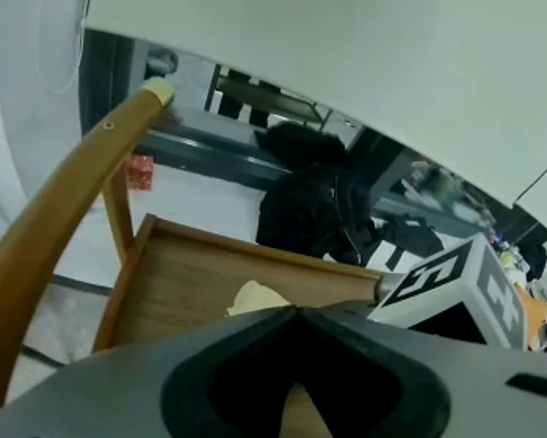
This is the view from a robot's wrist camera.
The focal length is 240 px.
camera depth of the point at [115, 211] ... 16.9 centimeters.
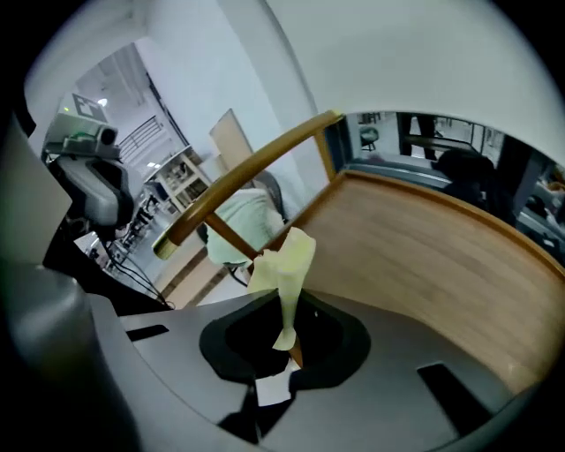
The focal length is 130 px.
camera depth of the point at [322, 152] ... 23.8 centimeters.
